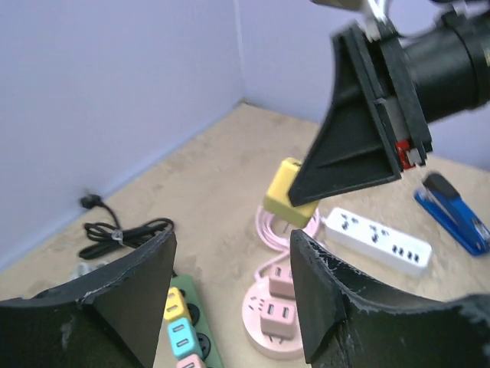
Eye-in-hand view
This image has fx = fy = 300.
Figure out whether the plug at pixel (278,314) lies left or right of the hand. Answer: right
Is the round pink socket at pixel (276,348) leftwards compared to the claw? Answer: no
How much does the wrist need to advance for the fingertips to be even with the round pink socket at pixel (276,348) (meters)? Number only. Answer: 0.016
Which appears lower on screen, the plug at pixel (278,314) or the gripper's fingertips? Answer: the plug at pixel (278,314)
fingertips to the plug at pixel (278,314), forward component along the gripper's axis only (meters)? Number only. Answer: 0.042
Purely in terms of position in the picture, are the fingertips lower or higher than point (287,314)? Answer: higher
